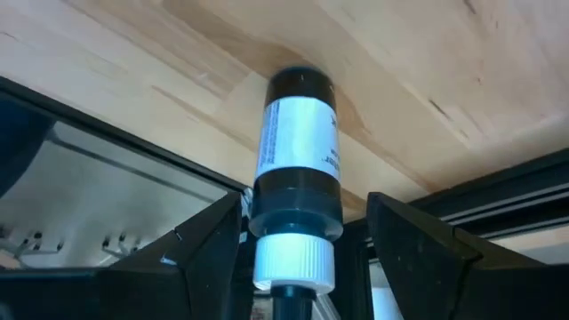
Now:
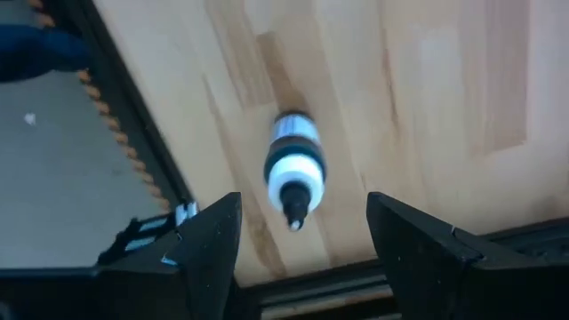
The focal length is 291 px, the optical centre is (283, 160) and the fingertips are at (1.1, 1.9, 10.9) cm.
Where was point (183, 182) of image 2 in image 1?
[217, 173]
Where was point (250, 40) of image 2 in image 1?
[161, 18]
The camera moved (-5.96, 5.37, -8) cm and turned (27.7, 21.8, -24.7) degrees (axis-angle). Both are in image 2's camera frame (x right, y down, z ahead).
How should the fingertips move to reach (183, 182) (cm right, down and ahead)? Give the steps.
Match in image 1: (217, 173)
Lens distortion: small
Without the rotation = (217, 173) rotated by (-27.7, -21.8, 24.7) degrees = (28, 273)
Disparity in x = 28 - 183 = -155 px
Pixels from centre = 28 - 283 = -255 px
Depth = (focal length · move right - pixels from centre · move ahead) / disparity = (291 · (-5.96) - (-255) · (-8)) / (-155) = (-1734.36 - 2040) / (-155) = -3774.36 / (-155) = 24.4 cm
Right of the camera = (x - centre x) · depth / focal length = (183 - 283) · 24.4 / 291 = -8.4 cm
Down from the camera = (y - centre y) · depth / focal length = (182 - 160) · 24.4 / 291 = 1.8 cm
From the fingertips = (right, down, depth) - fingertips = (-8.4, 1.8, 24.4) - (1.1, 1.9, 10.9) = (-9.5, -0.1, 13.5) cm
Between the fingers? no
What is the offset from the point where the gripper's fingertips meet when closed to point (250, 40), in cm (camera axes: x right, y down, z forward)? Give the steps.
Match in image 1: (161, 18)
Lens distortion: small
Without the rotation = (161, 18) rotated by (-27.7, -21.8, 24.7) degrees = (88, 91)
Disparity in x = 88 - 250 = -162 px
Pixels from centre = 88 - 283 = -195 px
Depth = (focal length · move right - pixels from centre · move ahead) / disparity = (291 · (-5.96) - (-195) · (-8)) / (-162) = (-1734.36 - 1560) / (-162) = -3294.36 / (-162) = 20.3 cm
Right of the camera = (x - centre x) · depth / focal length = (250 - 283) · 20.3 / 291 = -2.3 cm
Down from the camera = (y - centre y) · depth / focal length = (40 - 160) · 20.3 / 291 = -8.4 cm
From the fingertips = (right, down, depth) - fingertips = (-2.3, -8.4, 20.3) - (1.1, 1.9, 10.9) = (-3.4, -10.3, 9.4) cm
Between the fingers? no
